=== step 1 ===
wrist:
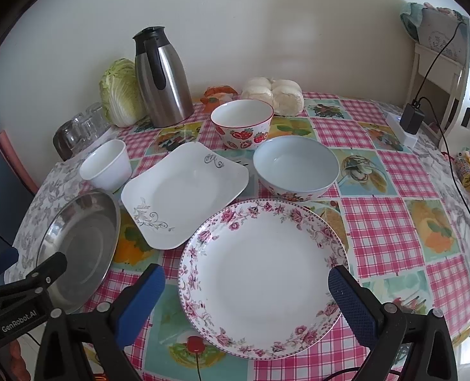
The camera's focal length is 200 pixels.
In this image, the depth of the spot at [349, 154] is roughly 32 cm.
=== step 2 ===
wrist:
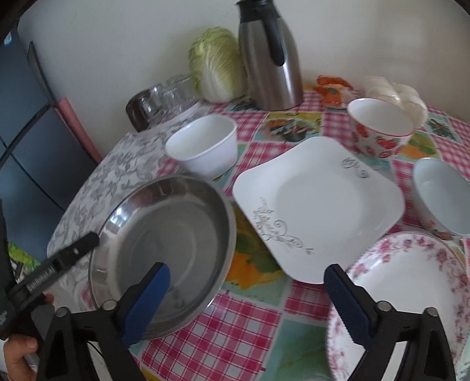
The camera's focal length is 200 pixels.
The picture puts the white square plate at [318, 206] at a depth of 22 cm.
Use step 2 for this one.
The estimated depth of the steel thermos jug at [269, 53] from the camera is 28 cm.
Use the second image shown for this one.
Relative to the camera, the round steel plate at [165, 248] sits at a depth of 25 cm.
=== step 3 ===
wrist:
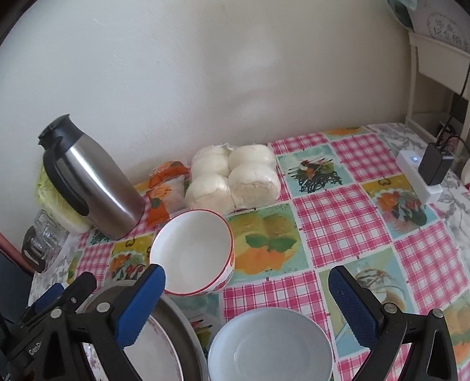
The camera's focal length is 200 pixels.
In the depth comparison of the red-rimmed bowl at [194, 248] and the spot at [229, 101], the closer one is the red-rimmed bowl at [194, 248].
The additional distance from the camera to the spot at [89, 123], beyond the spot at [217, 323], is 18 cm.
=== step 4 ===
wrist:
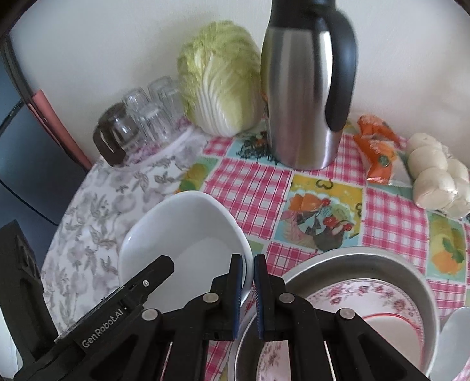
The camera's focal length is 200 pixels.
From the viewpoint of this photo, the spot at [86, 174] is 119 cm away.
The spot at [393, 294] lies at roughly 13 cm from the camera.
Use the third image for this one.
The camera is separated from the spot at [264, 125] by 45 cm.
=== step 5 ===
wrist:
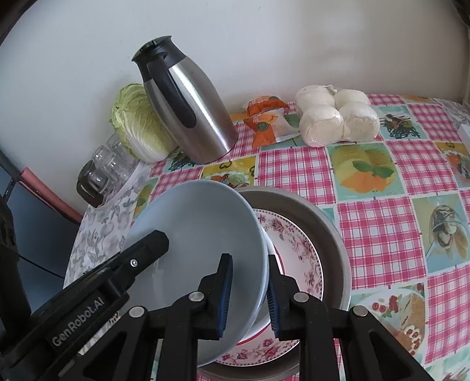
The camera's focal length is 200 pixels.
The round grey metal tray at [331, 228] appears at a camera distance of 18 cm.
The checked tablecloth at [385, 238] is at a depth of 20 cm.
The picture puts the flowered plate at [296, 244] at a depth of 20 cm.
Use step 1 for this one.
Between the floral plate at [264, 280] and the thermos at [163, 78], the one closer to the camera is the floral plate.
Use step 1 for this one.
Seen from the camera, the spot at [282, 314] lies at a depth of 17 cm.
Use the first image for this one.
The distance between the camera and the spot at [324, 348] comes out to 14 cm.
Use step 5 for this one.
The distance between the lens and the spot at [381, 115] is 32 cm.
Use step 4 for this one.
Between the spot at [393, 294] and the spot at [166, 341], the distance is 21 cm.
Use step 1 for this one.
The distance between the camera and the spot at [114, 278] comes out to 22 cm.
